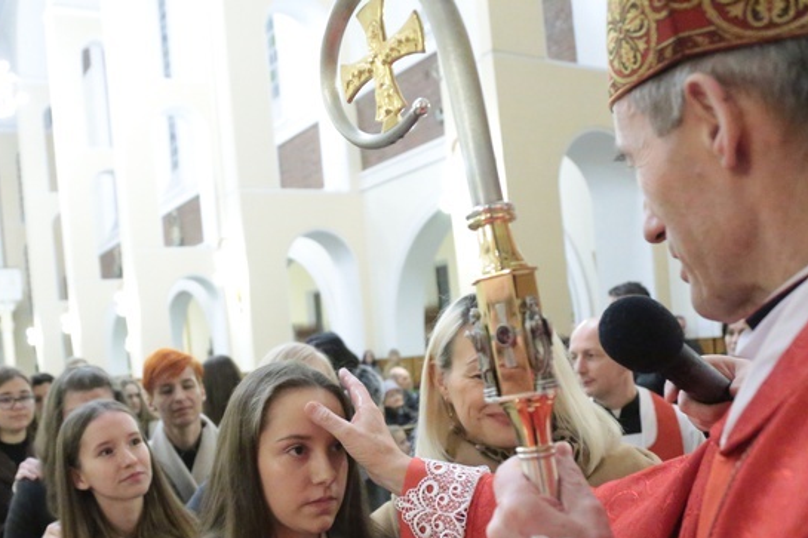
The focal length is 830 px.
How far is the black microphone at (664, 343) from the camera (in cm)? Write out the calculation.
Opposite edges: (600, 317), (731, 383)
Real size across the view ~ 22.6 cm
Apparent size = sqrt((731 - 600)**2 + (383 - 317)**2) = 147 px
Depth = focal length * real size / apparent size = 830 * 22.6 / 147 = 127.6 cm
